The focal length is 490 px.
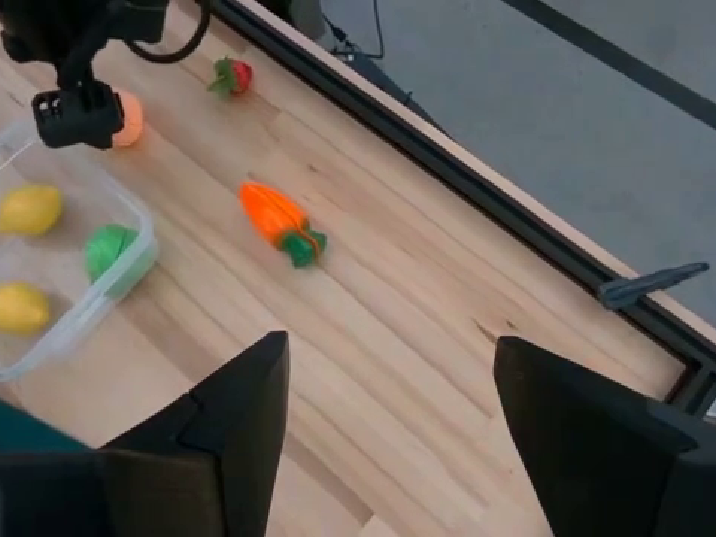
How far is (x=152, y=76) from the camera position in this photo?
489 mm

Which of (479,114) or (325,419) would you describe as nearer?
(325,419)

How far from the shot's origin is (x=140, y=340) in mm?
409

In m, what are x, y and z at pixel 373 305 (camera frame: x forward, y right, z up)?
(0.414, 0.013, -0.031)

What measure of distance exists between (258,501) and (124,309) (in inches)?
15.26

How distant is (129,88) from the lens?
0.486 m

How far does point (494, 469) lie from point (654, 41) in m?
1.553

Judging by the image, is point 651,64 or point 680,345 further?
point 651,64

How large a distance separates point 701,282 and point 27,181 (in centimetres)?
142.4

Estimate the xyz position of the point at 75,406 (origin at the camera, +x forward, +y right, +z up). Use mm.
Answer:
(394, -236, -115)

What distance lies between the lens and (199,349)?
0.406 meters

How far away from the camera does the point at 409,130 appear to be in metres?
0.451

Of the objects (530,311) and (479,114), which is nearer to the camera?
(530,311)

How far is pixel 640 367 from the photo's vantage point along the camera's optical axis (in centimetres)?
39.5

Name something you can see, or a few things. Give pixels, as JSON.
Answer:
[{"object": "container", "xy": [78, 336]}]

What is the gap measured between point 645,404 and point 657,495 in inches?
0.62

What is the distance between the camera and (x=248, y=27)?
1.614 feet

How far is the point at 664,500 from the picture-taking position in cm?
6.2
